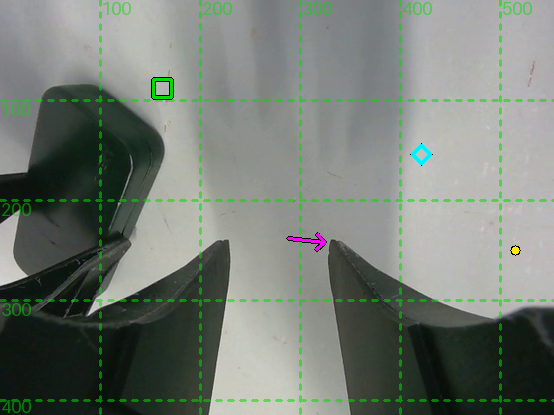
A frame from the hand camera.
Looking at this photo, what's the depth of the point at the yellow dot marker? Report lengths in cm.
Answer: 15.6 cm
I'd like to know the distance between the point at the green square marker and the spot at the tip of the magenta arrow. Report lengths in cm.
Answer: 12.6 cm
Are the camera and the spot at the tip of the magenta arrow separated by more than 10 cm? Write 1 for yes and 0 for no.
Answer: 1
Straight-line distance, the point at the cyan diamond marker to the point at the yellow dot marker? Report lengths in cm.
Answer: 6.3 cm
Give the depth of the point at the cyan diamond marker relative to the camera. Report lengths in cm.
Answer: 15.6 cm
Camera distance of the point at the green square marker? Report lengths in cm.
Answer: 19.0 cm
